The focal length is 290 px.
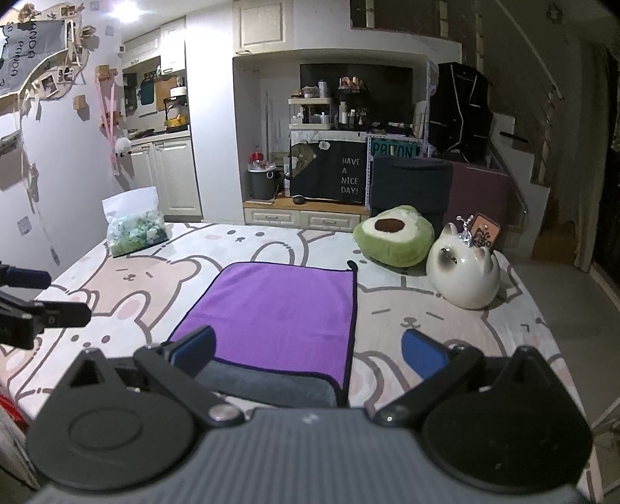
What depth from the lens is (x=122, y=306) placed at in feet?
1.64

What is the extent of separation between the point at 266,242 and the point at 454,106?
173.0cm

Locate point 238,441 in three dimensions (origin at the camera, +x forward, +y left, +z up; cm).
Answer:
(4.7, 1.4, -3.4)

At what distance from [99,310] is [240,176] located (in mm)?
1973

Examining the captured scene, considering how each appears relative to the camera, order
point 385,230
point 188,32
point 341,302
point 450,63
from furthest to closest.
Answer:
point 188,32 → point 450,63 → point 385,230 → point 341,302

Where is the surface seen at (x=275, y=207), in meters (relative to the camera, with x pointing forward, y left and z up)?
(2.335, 0.281, 0.460)

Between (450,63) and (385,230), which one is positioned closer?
(385,230)

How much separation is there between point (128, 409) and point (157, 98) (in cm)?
335.5

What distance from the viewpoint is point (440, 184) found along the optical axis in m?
1.19

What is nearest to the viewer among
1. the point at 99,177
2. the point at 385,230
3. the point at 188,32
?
the point at 385,230

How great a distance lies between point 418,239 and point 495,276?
0.18 metres

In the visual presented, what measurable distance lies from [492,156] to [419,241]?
178.1 centimetres

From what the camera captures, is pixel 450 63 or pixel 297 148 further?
pixel 297 148

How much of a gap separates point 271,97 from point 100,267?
2237mm

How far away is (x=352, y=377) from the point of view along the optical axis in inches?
14.93

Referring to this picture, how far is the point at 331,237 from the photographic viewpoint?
73.0cm

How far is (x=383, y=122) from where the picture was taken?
2159 millimetres

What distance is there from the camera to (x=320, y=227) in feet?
7.69

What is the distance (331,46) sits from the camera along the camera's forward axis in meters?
1.56

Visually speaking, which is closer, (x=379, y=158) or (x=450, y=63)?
(x=379, y=158)

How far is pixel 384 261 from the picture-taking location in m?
0.59

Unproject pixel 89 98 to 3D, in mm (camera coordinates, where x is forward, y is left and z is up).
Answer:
(774, 906, 678)

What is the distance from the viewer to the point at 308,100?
75.91 inches
